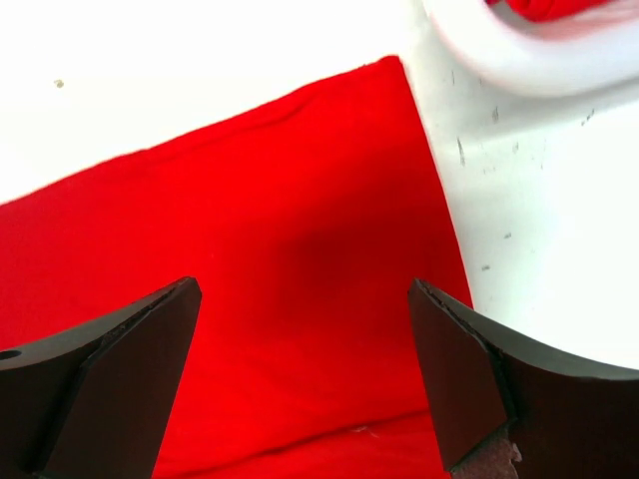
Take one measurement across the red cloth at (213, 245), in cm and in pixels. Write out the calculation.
True size ~ 21.6 cm
Endpoints: (178, 137), (279, 446)
Size in the image = sqrt((279 - 178)**2 + (446 - 137)**2) = 325 px
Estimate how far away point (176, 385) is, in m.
0.13
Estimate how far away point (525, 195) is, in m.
0.21
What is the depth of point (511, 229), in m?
0.22
